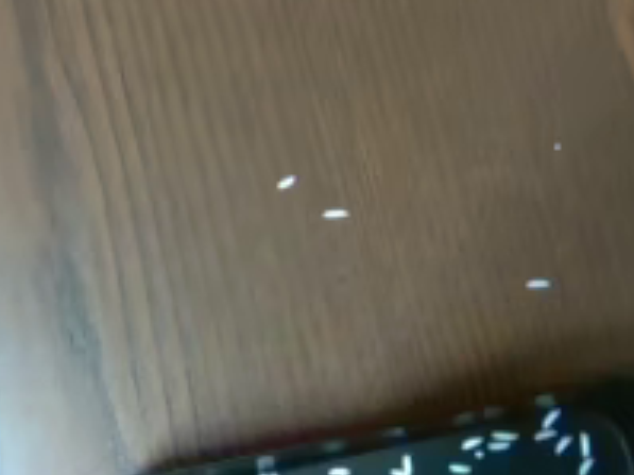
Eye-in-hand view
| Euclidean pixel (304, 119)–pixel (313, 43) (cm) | 2.7 |
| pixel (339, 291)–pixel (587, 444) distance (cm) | 8.7 |
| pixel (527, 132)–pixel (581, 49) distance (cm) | 3.4 |
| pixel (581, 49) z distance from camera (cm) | 35.6 |
